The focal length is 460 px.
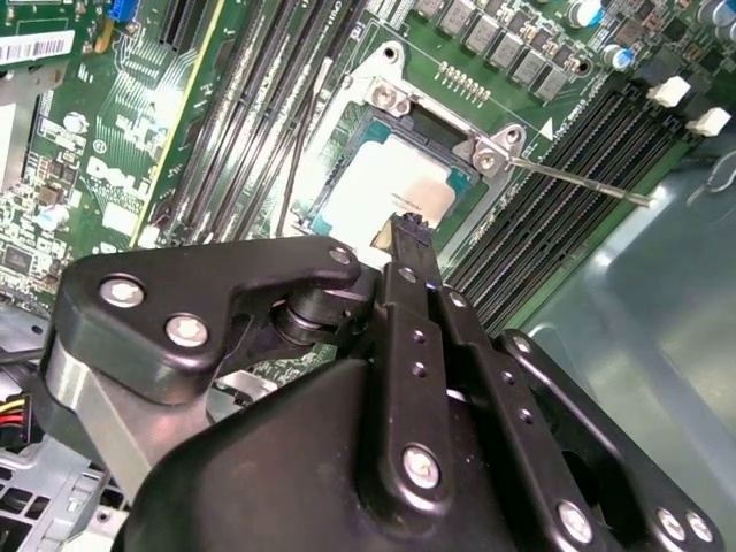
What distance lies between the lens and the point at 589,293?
195 mm

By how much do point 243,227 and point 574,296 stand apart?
14.9 cm

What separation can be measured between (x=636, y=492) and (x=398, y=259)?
0.259 ft

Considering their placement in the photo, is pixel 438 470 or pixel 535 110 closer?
pixel 438 470

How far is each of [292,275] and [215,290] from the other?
2.1 centimetres

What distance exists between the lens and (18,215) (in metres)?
0.197

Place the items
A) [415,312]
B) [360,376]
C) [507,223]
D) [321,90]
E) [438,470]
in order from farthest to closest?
[507,223] → [321,90] → [415,312] → [360,376] → [438,470]

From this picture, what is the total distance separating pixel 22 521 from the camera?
21.2cm

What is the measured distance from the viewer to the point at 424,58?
16.2cm

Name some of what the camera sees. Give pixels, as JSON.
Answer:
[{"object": "thin locking lever", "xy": [574, 178]}]

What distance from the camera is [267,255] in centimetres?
10.0

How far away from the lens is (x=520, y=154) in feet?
0.586

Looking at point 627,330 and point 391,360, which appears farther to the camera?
point 627,330

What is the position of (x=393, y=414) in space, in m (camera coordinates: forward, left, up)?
(0.070, -0.004, -0.022)

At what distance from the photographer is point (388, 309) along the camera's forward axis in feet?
0.330

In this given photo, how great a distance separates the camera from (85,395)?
2.75 inches

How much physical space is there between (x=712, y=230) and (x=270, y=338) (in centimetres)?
15.7

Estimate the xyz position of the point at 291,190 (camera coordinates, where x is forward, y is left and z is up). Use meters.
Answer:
(0.184, 0.030, 0.034)
